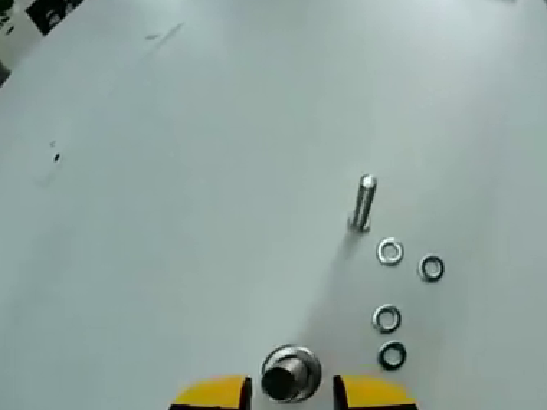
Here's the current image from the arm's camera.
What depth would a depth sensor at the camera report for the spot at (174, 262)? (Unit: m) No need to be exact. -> around 0.22m
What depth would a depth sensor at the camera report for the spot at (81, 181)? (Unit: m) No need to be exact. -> around 0.28m
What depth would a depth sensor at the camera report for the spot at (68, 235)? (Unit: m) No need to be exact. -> around 0.26m
